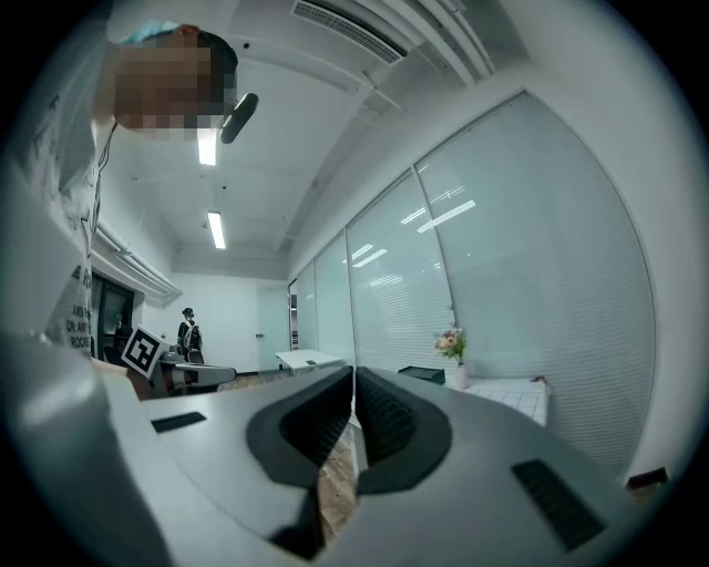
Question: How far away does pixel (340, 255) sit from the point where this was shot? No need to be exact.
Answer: 214 centimeters.

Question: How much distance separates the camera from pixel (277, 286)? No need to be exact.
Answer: 427 centimeters.

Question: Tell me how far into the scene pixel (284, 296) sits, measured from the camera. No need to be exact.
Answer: 430 centimeters.

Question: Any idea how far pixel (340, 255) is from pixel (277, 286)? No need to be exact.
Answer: 292 centimeters.

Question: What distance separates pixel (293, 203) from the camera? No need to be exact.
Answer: 290 centimeters.

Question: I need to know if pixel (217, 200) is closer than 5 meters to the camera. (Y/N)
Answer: Y.

